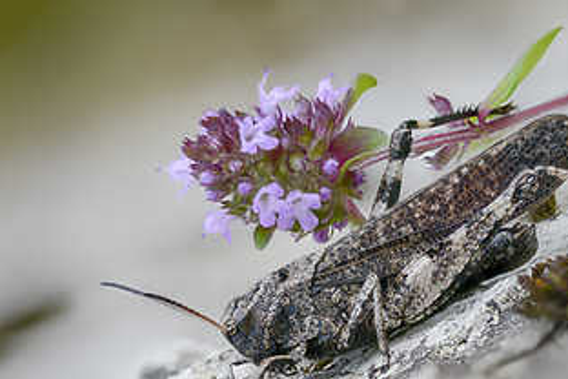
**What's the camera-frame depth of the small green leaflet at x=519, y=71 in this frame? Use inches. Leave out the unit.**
2.8

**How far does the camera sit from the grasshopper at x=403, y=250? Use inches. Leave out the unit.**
2.6

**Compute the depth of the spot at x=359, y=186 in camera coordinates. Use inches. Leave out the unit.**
2.9

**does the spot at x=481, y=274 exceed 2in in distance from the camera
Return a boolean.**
True

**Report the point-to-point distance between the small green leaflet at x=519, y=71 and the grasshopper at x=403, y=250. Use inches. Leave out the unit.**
0.7

